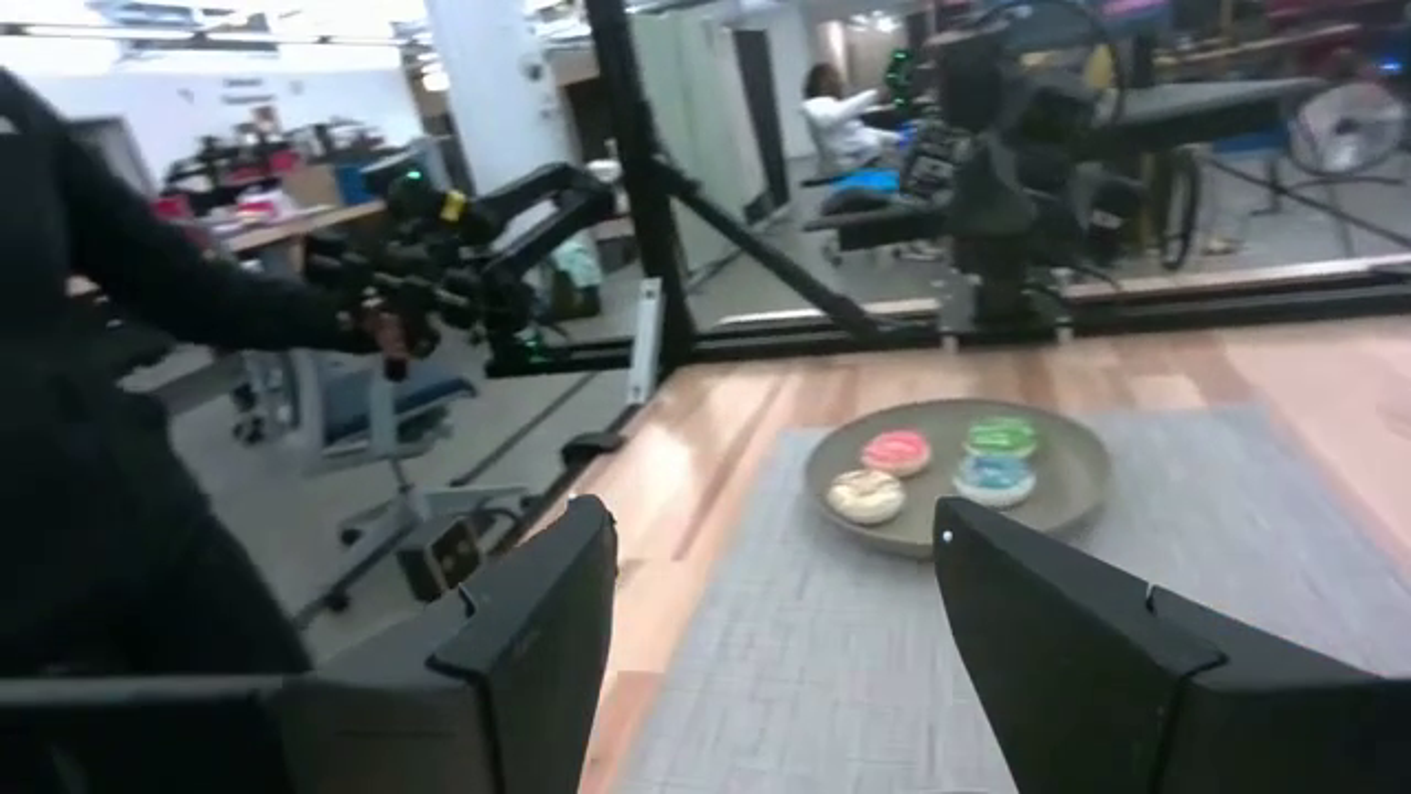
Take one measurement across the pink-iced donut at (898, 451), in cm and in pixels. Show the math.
True size: about 4.7 cm
Edge pixels: (863, 454), (929, 454)
Size in pixels = 929 - 863 = 66 px
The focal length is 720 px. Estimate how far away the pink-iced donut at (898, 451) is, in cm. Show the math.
Depth = focal length * true size / size in pixels = 720 * 4.7 / 66 = 51.3 cm
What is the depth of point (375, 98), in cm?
441.2
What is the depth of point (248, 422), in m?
3.387
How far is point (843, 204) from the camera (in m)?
1.232
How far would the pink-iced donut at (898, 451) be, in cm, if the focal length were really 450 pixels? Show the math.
Depth = focal length * true size / size in pixels = 450 * 4.7 / 66 = 32.0 cm
